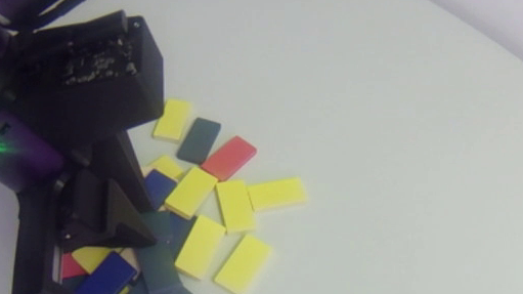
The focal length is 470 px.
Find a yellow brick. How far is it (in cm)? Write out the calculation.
Position in the image: (238, 273)
Endpoints: (227, 289), (260, 239)
Size in the image = √((260 - 227)² + (289 - 239)²) = 60 px
Physical size ≈ 4.0 cm
Depth = focal length · physical size / size in the image = 470 · 4.0 / 60 = 31.3 cm
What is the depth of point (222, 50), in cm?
42.5
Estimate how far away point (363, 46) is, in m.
0.449
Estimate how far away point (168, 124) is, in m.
0.365
